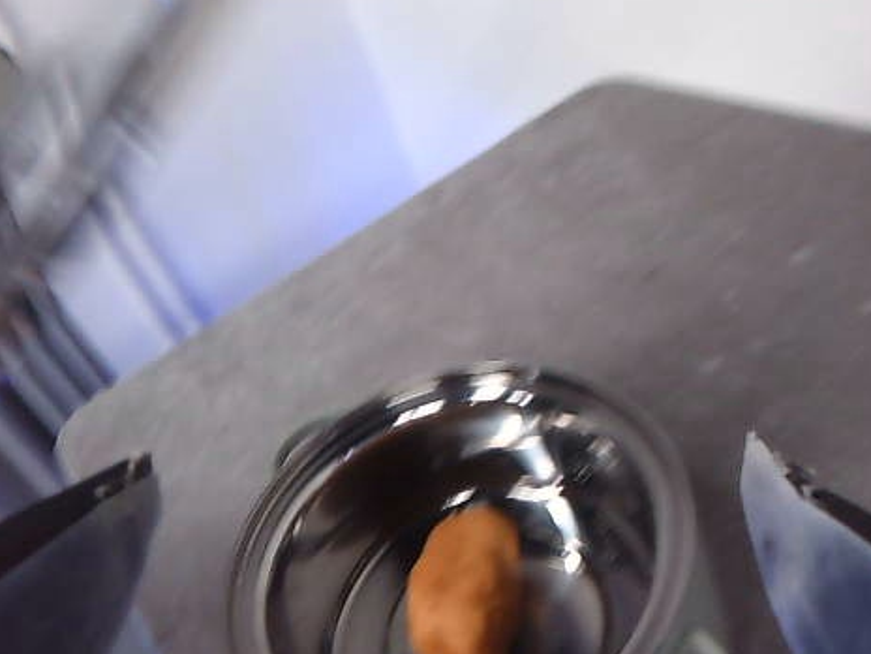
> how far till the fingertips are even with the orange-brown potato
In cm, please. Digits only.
24
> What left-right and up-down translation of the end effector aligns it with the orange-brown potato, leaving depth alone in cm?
1 right, 21 down
